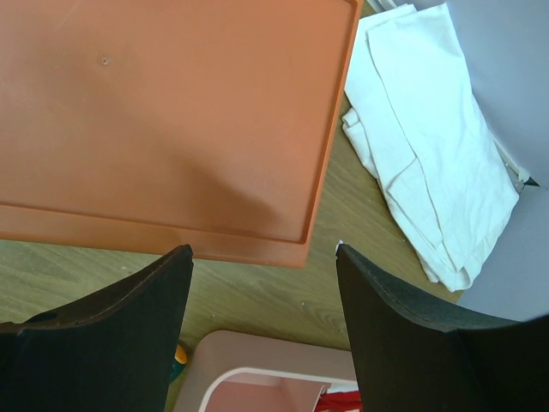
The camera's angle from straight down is 24 degrees.
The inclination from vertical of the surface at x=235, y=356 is 9 degrees.
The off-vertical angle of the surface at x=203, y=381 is 7 degrees.
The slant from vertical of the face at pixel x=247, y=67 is 89 degrees.
